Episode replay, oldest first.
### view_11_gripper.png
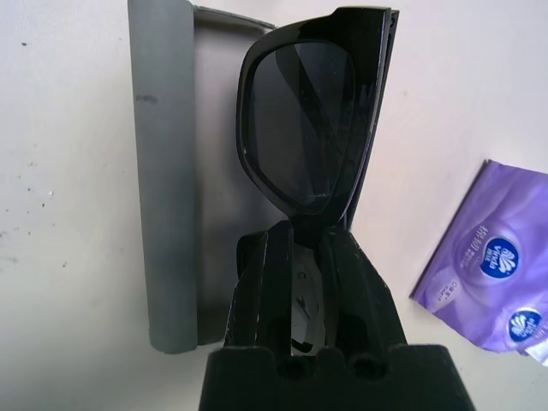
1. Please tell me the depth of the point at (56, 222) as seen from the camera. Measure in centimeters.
14.8
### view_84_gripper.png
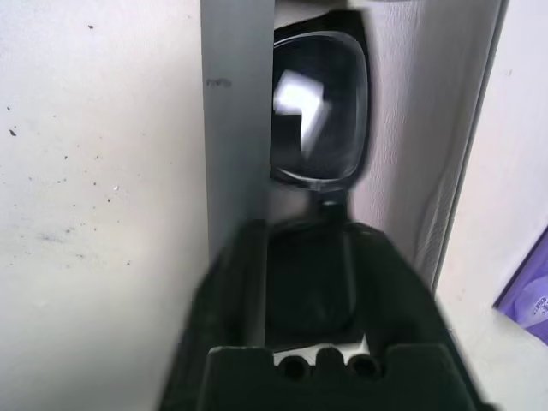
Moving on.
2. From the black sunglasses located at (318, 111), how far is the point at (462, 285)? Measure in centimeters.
16.3
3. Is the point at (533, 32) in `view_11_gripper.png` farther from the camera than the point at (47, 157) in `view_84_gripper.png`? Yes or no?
Yes.
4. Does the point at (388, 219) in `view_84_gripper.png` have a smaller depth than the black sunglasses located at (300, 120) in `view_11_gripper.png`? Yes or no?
No.
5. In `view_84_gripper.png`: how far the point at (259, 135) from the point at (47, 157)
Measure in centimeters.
8.0
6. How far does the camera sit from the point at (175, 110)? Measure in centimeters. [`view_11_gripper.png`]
12.9
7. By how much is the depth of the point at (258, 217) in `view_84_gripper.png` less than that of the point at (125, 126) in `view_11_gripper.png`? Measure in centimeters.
2.0
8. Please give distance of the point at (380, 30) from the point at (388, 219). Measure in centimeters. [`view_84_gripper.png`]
8.7
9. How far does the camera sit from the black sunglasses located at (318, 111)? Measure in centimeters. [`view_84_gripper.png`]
12.9
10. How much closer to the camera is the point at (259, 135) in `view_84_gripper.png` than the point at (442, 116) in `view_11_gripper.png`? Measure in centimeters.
10.4
